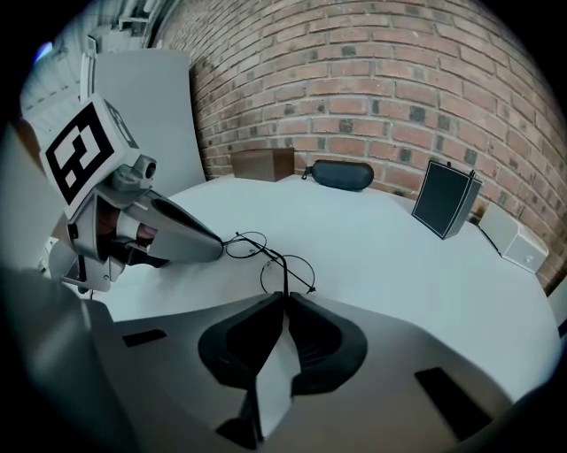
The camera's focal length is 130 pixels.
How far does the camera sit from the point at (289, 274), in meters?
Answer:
0.141
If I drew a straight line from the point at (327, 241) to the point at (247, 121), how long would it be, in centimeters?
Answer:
58.4
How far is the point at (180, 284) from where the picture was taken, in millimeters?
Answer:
130
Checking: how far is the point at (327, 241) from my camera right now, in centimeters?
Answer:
17.8
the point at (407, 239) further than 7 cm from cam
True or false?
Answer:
true
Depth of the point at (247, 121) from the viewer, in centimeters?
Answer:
46.3
